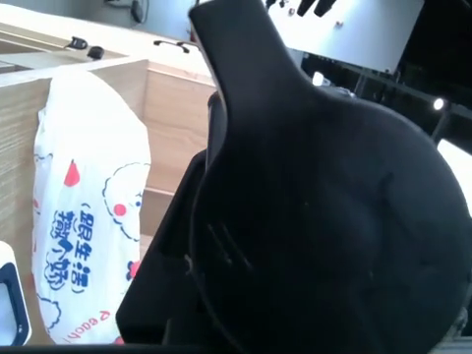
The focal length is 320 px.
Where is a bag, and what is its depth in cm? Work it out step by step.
Pixel: (91, 226)
Endpoints: (34, 205), (141, 208)
Size in the image = √((141 − 34)² + (208 − 205)²) = 107 px
Actual size ≈ 11.4 cm
Distance = focal length × actual size / size in the image = 320 × 11.4 / 107 = 34.1 cm
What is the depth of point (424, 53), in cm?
361.0
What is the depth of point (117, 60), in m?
0.58
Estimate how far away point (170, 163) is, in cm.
83.0
